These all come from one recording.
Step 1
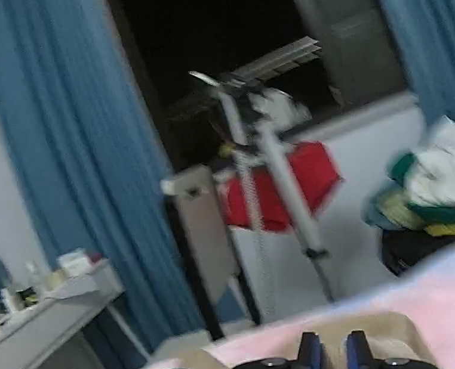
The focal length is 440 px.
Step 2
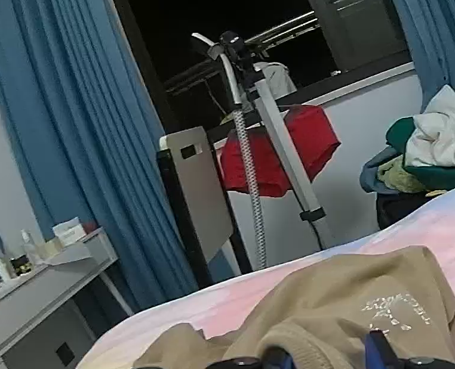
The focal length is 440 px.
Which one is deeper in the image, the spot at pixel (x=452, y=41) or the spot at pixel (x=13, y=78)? The spot at pixel (x=13, y=78)
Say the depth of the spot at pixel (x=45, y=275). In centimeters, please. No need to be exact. 161 centimetres
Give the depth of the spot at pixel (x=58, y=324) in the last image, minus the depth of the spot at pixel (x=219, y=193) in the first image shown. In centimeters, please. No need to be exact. 59 centimetres
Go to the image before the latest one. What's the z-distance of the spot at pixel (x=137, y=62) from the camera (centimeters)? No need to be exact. 210 centimetres
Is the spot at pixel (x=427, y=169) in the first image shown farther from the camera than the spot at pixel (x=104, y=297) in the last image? No
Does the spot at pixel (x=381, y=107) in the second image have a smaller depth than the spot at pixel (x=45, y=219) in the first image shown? Yes
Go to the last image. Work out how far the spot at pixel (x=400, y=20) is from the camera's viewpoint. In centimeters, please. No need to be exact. 156 centimetres
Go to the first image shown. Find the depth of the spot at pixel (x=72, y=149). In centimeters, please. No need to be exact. 209 centimetres
